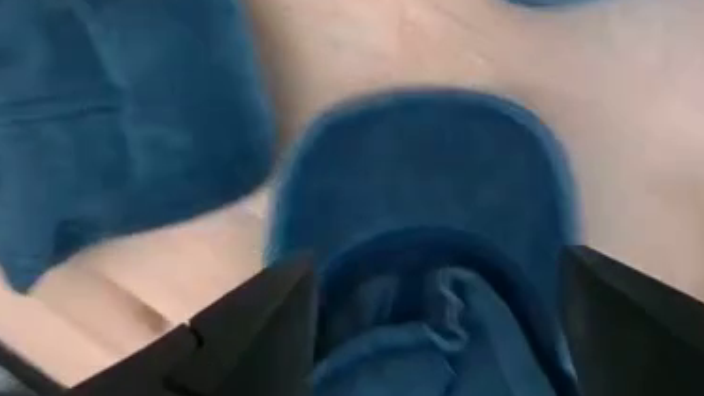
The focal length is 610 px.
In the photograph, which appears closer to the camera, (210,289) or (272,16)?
(272,16)

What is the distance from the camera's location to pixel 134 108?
0.31 meters

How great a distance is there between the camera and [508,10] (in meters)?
0.30

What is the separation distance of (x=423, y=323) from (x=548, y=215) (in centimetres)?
8.8

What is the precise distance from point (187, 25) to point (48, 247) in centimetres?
14.3

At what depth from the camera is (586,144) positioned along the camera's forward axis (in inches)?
12.31

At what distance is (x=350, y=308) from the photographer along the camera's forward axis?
0.34 m

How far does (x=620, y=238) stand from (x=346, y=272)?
150 millimetres

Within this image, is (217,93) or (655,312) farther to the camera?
(217,93)

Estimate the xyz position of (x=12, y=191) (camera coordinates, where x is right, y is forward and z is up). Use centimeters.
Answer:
(-17.2, 31.3, 0.4)

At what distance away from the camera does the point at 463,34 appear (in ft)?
1.01

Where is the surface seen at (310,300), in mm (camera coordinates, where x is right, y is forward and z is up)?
(-6, 97, -16)

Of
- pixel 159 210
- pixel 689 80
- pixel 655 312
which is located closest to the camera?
pixel 655 312

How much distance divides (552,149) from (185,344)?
0.25 m

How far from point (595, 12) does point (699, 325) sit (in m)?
0.26

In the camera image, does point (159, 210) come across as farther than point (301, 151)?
Yes

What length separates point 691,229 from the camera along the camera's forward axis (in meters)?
0.32

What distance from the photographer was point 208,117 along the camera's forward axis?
30.7cm

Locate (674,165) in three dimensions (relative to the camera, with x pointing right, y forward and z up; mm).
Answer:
(168, 307, 17)

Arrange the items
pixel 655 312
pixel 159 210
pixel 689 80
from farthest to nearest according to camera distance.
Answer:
1. pixel 159 210
2. pixel 689 80
3. pixel 655 312

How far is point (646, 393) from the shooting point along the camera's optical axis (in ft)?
0.25

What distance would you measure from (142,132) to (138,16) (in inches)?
2.29

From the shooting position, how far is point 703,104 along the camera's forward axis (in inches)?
11.65
